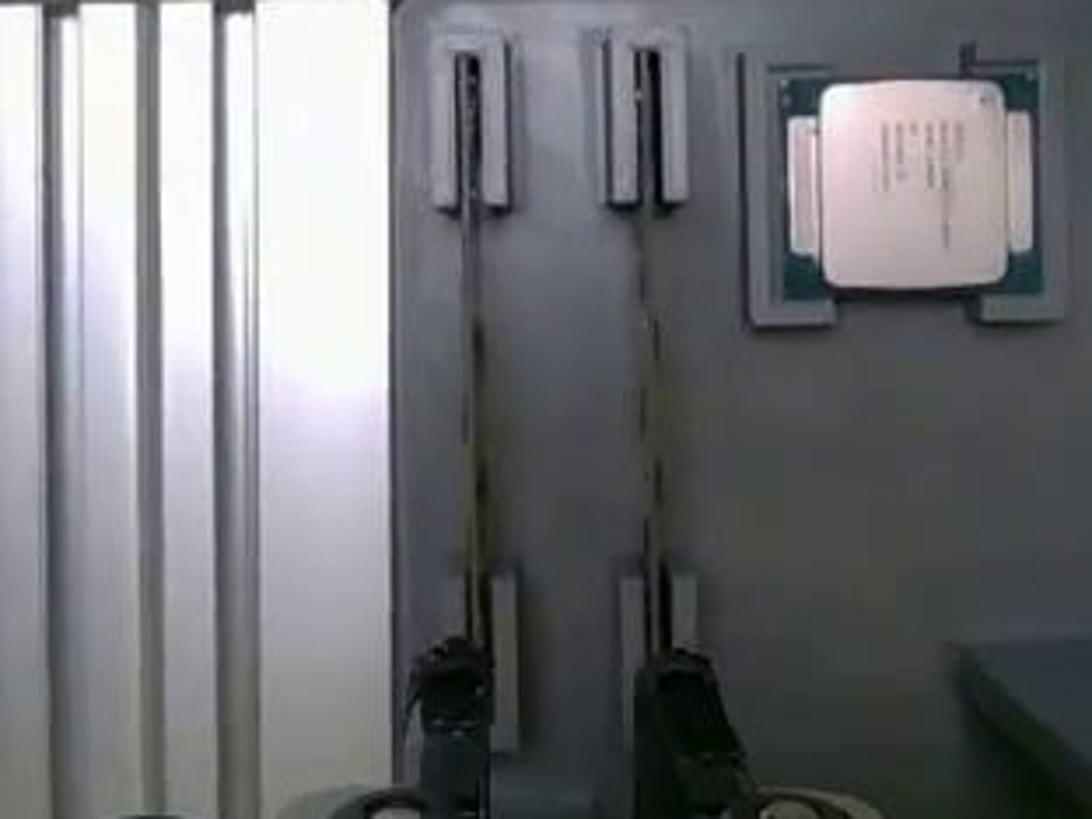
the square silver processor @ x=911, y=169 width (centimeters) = 4.8
